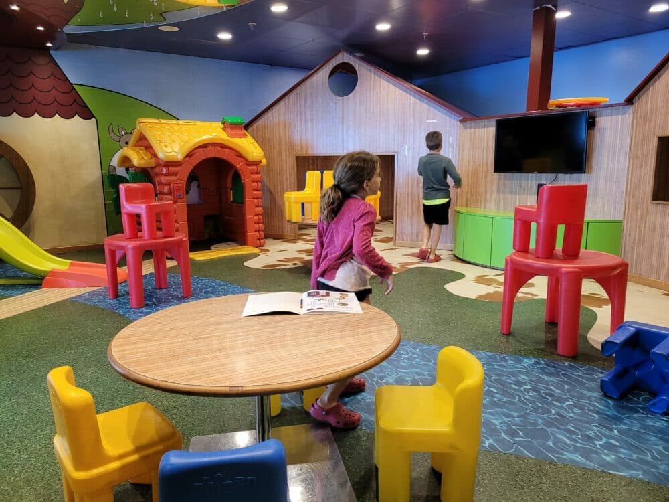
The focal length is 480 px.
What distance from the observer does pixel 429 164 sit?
6.26m

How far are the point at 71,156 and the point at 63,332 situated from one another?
185 inches

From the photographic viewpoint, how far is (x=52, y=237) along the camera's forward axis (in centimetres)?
764

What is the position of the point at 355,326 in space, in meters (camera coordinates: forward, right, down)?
(1.89, 0.08, 0.30)

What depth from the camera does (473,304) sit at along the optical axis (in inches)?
180

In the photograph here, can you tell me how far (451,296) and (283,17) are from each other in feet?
14.1

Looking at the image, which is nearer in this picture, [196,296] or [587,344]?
[587,344]

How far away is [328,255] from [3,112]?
6844 millimetres

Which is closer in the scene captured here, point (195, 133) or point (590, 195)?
point (590, 195)

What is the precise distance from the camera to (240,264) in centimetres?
654

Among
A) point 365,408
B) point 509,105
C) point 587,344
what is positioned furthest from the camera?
point 509,105

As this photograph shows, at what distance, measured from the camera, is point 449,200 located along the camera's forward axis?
253 inches

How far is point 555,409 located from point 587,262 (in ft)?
3.92

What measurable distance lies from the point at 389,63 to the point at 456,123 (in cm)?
324

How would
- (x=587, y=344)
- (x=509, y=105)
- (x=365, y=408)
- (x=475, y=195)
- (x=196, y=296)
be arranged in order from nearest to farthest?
1. (x=365, y=408)
2. (x=587, y=344)
3. (x=196, y=296)
4. (x=475, y=195)
5. (x=509, y=105)

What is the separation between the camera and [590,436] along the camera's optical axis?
239 centimetres

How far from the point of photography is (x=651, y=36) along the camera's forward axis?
24.1 ft

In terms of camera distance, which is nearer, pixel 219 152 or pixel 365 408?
pixel 365 408

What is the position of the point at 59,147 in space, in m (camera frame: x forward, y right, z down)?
(7.53, -4.32, -1.62)

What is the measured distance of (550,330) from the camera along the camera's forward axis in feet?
12.7

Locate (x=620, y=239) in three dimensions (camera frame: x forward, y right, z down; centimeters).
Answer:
(550, 327, -13)

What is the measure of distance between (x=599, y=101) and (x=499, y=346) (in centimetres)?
385

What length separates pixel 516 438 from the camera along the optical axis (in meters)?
2.38
